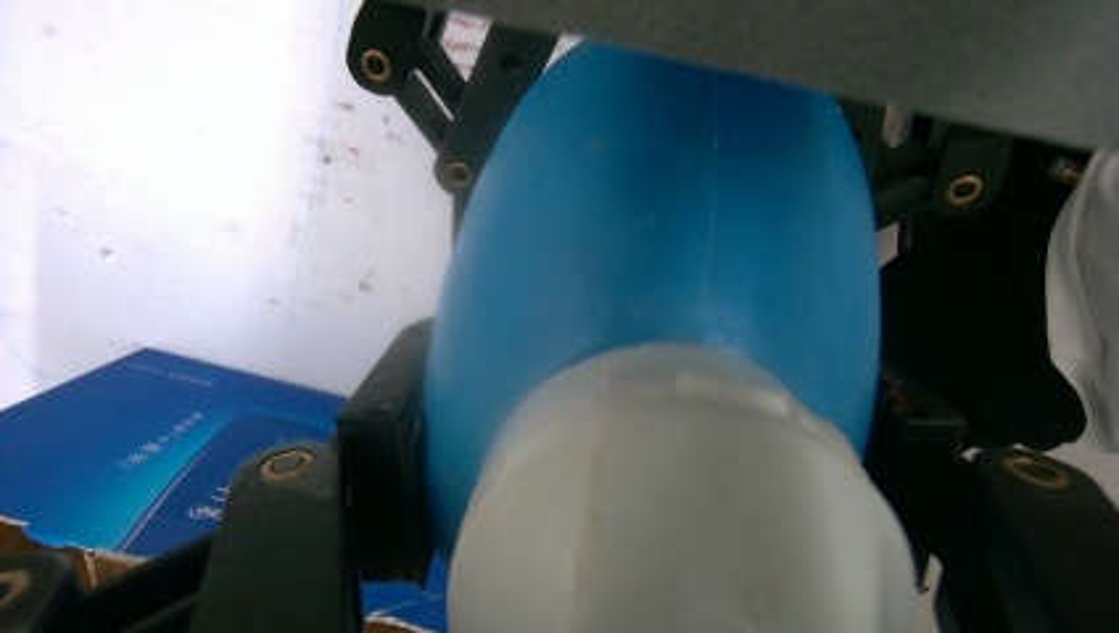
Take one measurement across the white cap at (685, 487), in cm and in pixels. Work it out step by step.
Physical size ~ 3.8 cm
Edges: (476, 487), (872, 487)
Apparent size = 872 - 476 = 396 px
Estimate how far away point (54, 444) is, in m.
0.257
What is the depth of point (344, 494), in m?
0.067
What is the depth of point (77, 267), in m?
0.347
